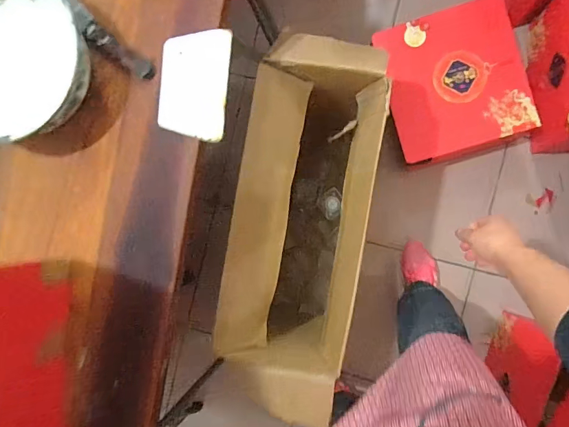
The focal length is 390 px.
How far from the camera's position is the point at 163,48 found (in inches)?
23.01

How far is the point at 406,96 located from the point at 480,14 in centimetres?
27.7

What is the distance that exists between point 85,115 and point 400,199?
2.709ft

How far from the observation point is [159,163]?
0.586 m

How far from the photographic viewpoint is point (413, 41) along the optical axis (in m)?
0.998

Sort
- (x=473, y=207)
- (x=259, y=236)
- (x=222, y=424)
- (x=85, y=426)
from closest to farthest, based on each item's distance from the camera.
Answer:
1. (x=85, y=426)
2. (x=259, y=236)
3. (x=473, y=207)
4. (x=222, y=424)

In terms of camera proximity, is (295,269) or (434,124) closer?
(434,124)

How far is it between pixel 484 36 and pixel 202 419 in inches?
57.64

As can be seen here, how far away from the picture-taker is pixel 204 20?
1.892 feet

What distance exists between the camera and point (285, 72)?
0.728m

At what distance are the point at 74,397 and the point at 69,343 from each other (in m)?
0.081

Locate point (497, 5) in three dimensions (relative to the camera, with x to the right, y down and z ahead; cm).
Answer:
(55.3, -53.7, 98.8)

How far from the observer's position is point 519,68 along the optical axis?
964 mm

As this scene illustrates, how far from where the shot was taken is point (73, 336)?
60.1cm

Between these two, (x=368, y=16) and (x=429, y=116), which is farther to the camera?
(x=368, y=16)

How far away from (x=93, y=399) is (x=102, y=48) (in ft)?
1.711

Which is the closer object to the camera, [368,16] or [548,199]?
[548,199]

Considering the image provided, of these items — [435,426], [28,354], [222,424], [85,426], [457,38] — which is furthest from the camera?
[222,424]

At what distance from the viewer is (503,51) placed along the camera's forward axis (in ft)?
3.161

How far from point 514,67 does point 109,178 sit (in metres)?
0.970

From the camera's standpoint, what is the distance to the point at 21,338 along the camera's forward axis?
20.92 inches

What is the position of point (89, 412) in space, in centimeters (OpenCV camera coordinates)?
(-29.3, 30.3, 60.2)

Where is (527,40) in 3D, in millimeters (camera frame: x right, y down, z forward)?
(686, -487, 1067)
